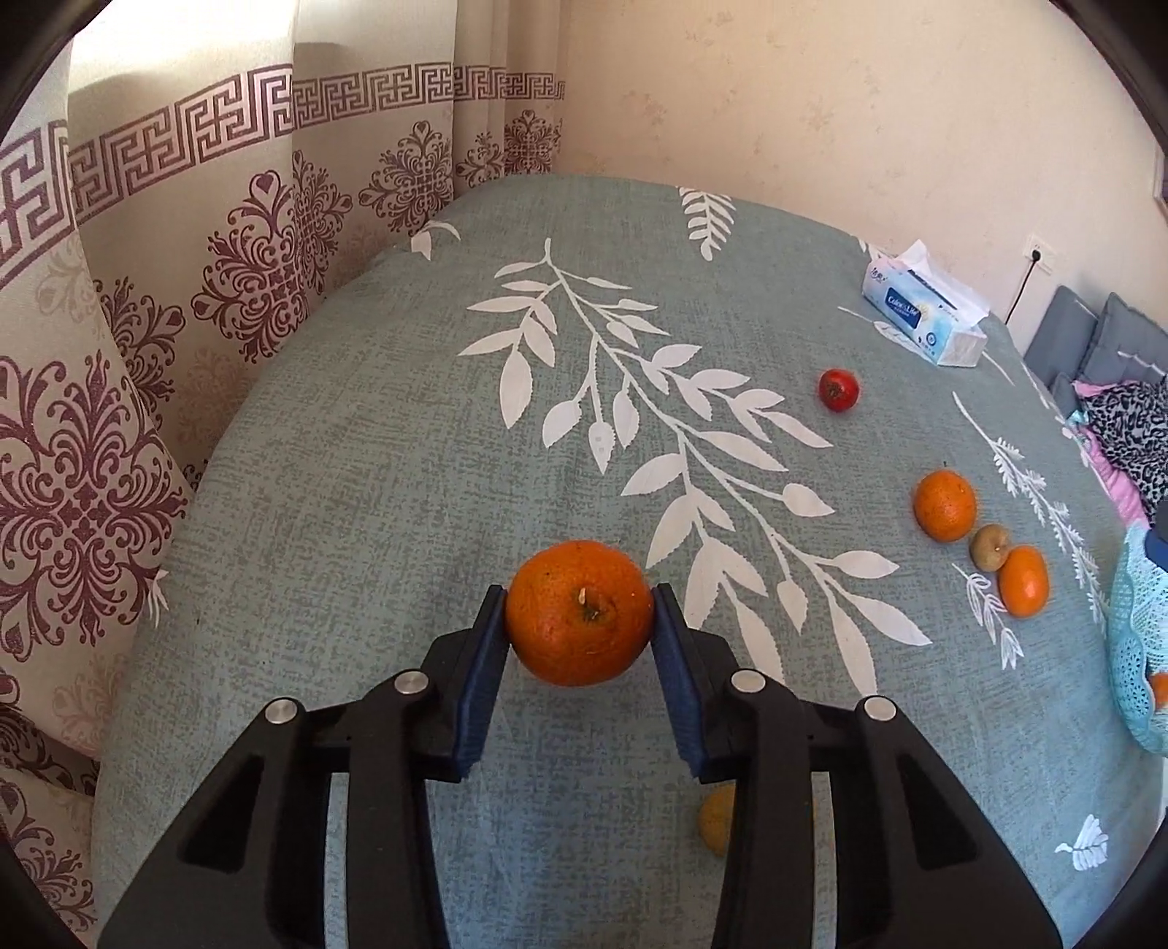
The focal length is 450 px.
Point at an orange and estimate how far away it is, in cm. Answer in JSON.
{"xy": [577, 601], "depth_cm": 10.2}
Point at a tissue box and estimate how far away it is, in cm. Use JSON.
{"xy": [898, 291], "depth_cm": 32.6}
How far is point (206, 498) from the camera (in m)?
0.14
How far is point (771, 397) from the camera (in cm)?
24.3
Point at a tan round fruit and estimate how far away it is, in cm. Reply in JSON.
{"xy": [715, 815], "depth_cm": 9.8}
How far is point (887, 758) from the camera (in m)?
0.05
